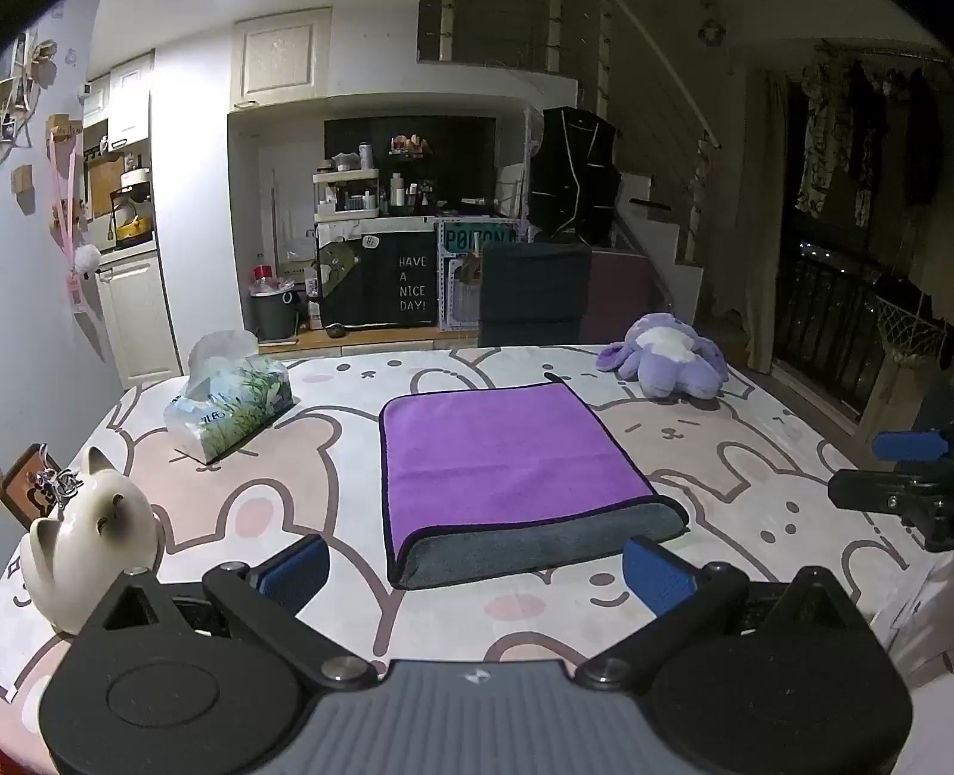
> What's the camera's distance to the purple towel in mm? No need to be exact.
514 mm
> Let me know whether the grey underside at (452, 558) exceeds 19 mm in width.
Yes
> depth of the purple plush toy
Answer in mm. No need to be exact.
681 mm
